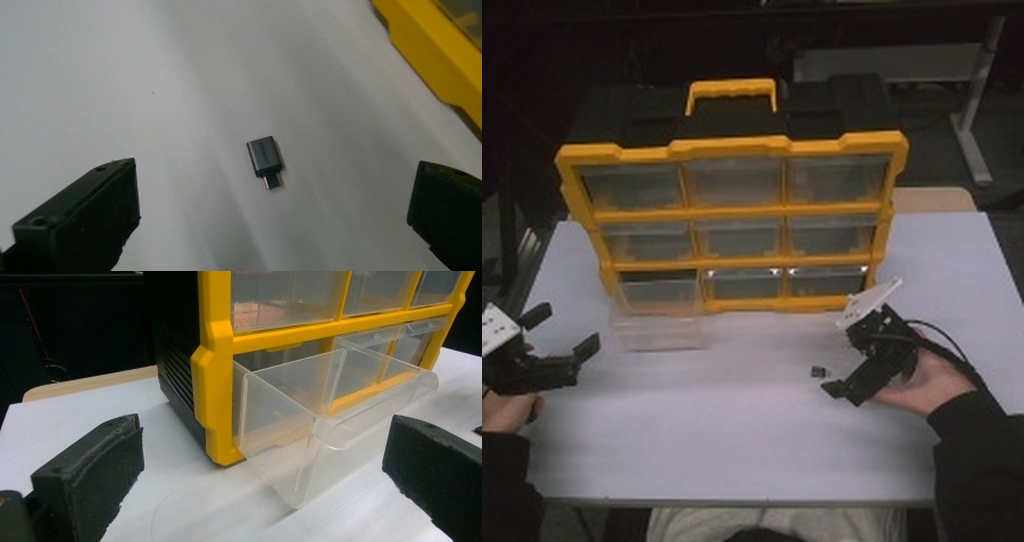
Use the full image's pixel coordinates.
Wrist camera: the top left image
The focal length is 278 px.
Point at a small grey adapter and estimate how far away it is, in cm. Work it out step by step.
Location: (266, 161)
Endpoints: (260, 138), (274, 187)
Size in pixels = √((274 − 260)² + (187 − 138)²) = 51 px
Physical size ≈ 2.6 cm
Distance from the camera = focal length × physical size ÷ size in pixels = 278 × 2.6 ÷ 51 = 14.2 cm
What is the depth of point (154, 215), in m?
0.142
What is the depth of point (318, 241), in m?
0.136
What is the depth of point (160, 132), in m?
0.156
